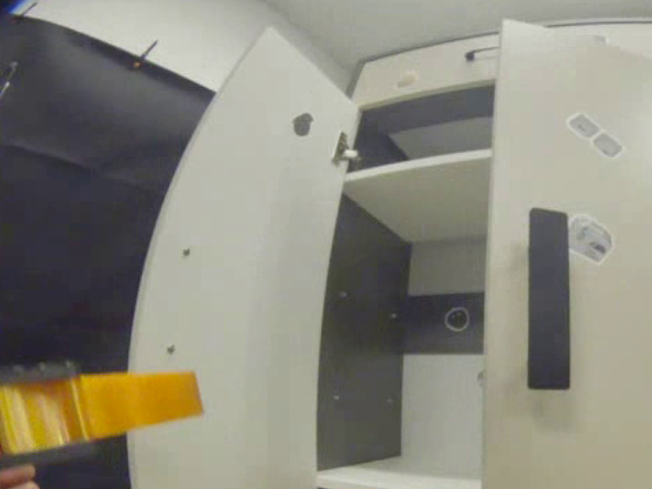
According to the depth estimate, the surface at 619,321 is 0.313 m from the camera.
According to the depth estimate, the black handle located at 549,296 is 0.313 m from the camera.
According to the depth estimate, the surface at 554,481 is 0.265 m from the camera.
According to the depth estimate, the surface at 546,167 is 0.387 m from the camera.
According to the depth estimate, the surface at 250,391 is 0.467 m from the camera.
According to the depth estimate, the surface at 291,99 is 0.559 m from the camera.
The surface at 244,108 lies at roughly 0.494 m from the camera.
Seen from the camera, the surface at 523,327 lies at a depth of 0.323 m.
